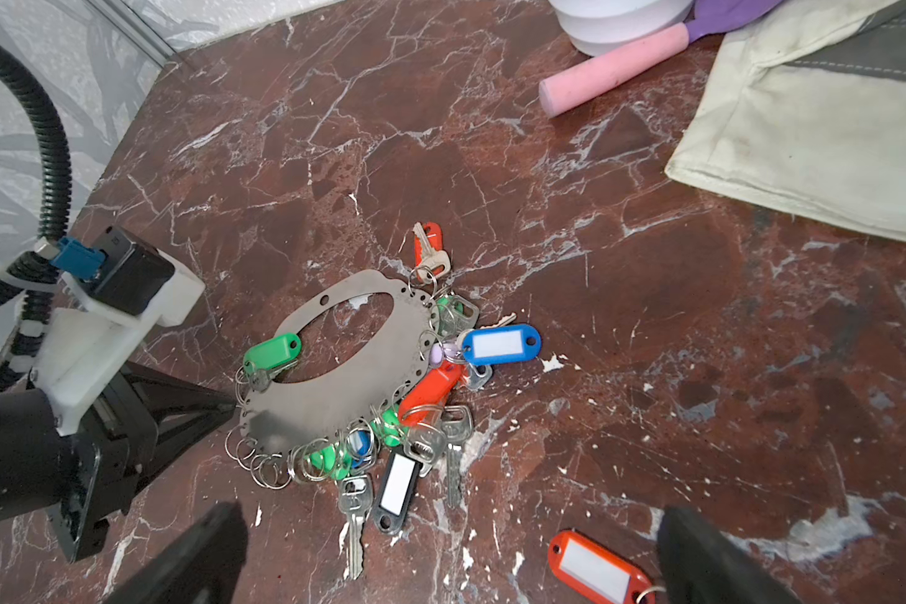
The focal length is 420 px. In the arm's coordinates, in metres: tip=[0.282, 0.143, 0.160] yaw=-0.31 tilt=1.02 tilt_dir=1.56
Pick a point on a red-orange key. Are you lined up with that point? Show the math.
Red-orange key: at (583, 563)
Going straight down, the gripper lands at: (567, 520)
Error right in the picture ≈ 0.006 m
Error up in the picture ≈ -0.018 m
Picture right, in the arm's axes = (cos(yaw), sin(yaw)) = (cos(-0.31), sin(-0.31)) = (0.952, -0.305)
Picture up, in the arm's axes = (-sin(yaw), cos(yaw)) = (0.305, 0.952)
Move = error right · picture right + error up · picture up = 0.006 · (0.952, -0.305) + (-0.018) · (0.305, 0.952) = (0.000, -0.019) m
Target = tip + move = (0.282, 0.143) + (0.000, -0.019) = (0.282, 0.124) m
Distance to move = √(0.000² + (-0.019)²) = 0.019 m
Lined up (within 0.02 m)? 0.019 < 0.02, so yes
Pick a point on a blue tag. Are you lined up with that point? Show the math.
Blue tag: at (500, 343)
Going straight down, the gripper lands at: (567, 520)
Error right in the picture ≈ -0.027 m
Error up in the picture ≈ 0.090 m
Picture right, in the arm's axes = (cos(yaw), sin(yaw)) = (cos(-0.31), sin(-0.31)) = (0.952, -0.305)
Picture up, in the arm's axes = (-sin(yaw), cos(yaw)) = (0.305, 0.952)
Move = error right · picture right + error up · picture up = -0.027 · (0.952, -0.305) + 0.090 · (0.305, 0.952) = (0.002, 0.094) m
Target = tip + move = (0.282, 0.143) + (0.002, 0.094) = (0.284, 0.237) m
Distance to move = √(0.002² + 0.094²) = 0.094 m
Lined up (within 0.02 m)? 0.094 ≥ 0.02, so no
